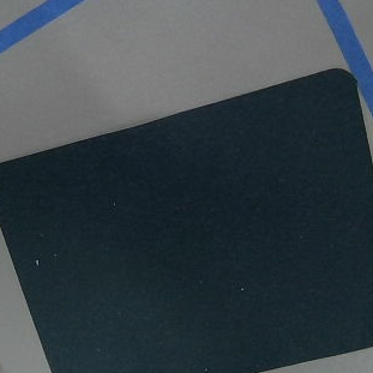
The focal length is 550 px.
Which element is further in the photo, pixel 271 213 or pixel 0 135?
pixel 271 213

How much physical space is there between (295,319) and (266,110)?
0.12 meters

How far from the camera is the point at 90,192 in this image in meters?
0.31

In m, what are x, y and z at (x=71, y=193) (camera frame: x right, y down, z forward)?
(-0.065, 0.004, 0.306)

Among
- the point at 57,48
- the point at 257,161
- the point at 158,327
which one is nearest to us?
the point at 57,48

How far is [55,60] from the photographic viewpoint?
0.943 feet

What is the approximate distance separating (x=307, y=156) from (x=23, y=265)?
6.77 inches

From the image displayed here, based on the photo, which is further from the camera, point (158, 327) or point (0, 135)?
point (158, 327)

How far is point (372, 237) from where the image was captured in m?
0.32

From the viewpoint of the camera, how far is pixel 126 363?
0.34 meters

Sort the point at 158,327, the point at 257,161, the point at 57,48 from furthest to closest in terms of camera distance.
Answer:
the point at 158,327
the point at 257,161
the point at 57,48

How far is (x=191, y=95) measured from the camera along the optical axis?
0.30m

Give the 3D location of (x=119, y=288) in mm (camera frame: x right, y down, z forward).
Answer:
(-39, 60, 322)

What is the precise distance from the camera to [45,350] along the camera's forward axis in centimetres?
33.0

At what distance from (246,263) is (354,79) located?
0.377ft

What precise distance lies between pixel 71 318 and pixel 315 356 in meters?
0.15

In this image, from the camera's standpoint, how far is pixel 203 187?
31.0cm

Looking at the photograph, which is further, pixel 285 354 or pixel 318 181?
pixel 285 354

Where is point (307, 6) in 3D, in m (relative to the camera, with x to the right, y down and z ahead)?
(0.061, -0.092, 0.290)

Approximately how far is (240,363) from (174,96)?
0.17m

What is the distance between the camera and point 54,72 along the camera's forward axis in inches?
11.37

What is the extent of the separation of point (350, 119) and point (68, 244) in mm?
169

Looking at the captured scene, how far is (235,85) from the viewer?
0.30 metres
